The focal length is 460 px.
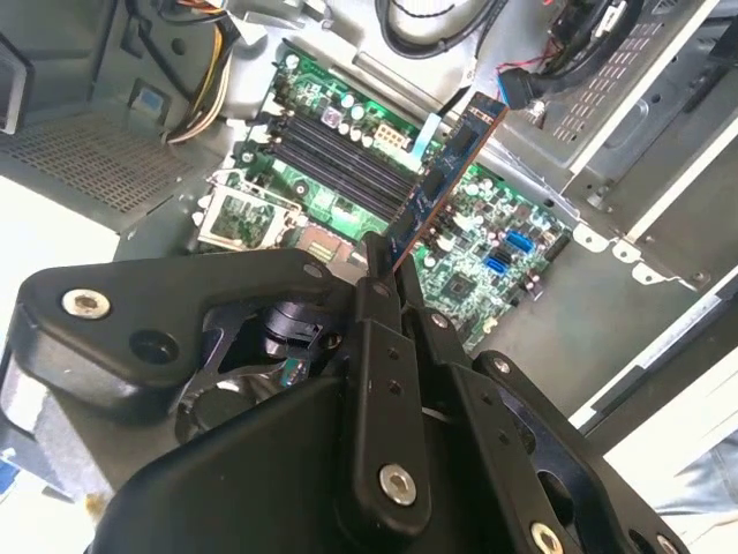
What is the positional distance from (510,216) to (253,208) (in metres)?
0.194

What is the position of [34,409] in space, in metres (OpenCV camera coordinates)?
(-0.050, 0.020, 0.068)

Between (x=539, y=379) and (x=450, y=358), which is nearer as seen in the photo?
(x=450, y=358)

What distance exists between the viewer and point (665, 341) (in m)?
0.210

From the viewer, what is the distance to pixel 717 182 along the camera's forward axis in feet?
0.836

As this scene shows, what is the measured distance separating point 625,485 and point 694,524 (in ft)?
3.335

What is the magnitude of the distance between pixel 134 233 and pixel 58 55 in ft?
0.445

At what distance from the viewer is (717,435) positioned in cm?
47.8

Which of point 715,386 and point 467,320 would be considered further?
point 715,386

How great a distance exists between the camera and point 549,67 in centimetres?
26.0

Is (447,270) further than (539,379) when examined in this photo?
Yes

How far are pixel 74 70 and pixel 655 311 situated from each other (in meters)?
0.378

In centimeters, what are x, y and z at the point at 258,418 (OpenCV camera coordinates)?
(-1.7, 2.2, 7.1)

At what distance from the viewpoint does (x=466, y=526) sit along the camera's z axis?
0.224 feet

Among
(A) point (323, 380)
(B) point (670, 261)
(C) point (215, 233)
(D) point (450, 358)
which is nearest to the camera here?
(A) point (323, 380)

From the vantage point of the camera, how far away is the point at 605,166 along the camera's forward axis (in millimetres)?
336

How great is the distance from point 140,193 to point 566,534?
245 mm

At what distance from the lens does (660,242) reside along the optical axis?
27.2 cm

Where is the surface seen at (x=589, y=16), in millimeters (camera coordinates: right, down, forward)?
(110, -129, 224)

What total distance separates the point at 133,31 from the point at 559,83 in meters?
0.272

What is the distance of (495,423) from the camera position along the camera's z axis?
8.4 cm

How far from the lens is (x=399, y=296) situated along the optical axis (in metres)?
0.136

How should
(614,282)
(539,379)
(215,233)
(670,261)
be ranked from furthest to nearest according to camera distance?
(215,233) > (539,379) > (614,282) > (670,261)
